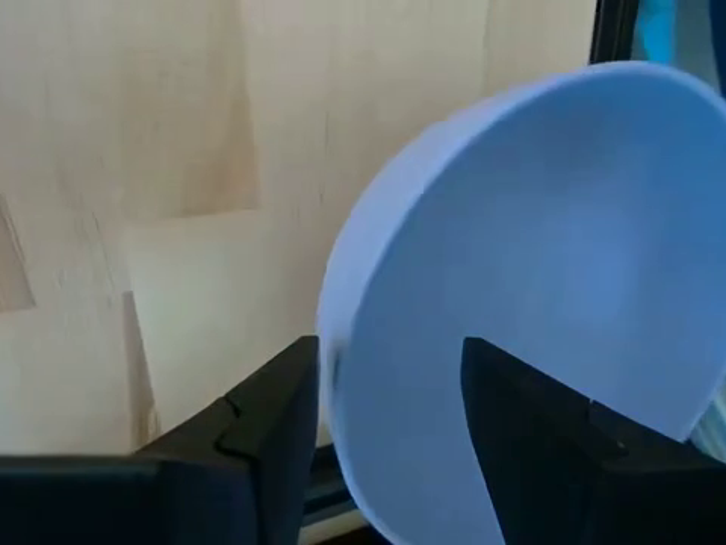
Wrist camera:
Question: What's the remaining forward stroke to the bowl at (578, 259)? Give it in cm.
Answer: Approximately 6.3 cm.

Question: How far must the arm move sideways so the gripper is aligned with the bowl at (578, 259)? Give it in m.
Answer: 0.066 m right.

